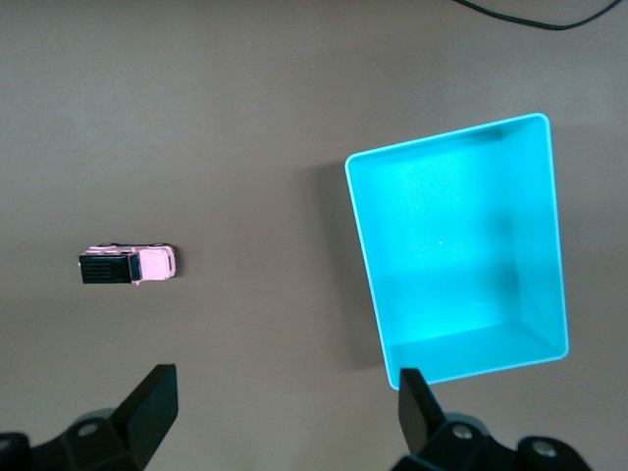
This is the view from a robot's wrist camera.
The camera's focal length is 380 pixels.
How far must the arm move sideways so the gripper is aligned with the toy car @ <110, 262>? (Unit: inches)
Left 10.6 in
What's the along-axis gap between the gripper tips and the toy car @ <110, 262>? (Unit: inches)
14.1 in
